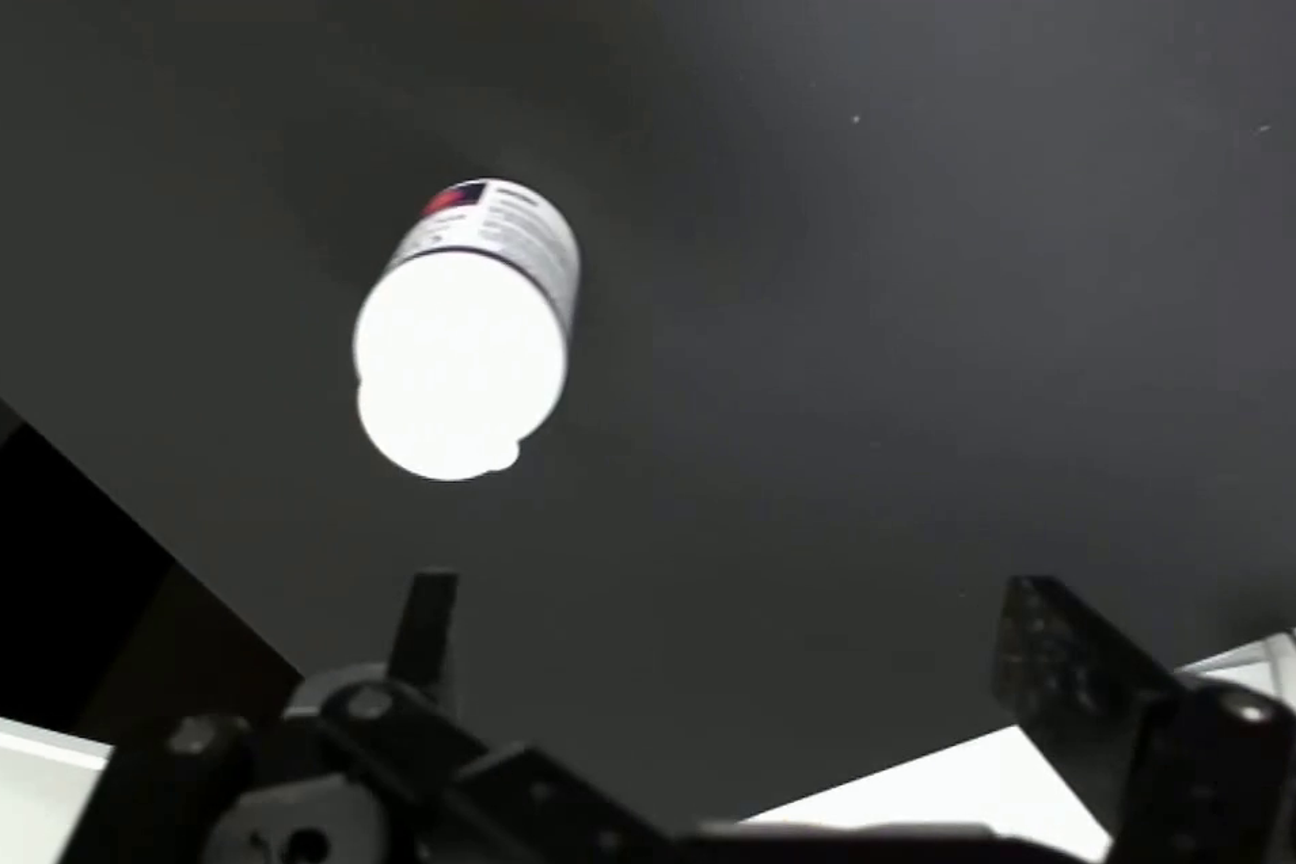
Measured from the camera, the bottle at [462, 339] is 9.8 in away.
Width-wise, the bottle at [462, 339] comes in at 2.2 in.
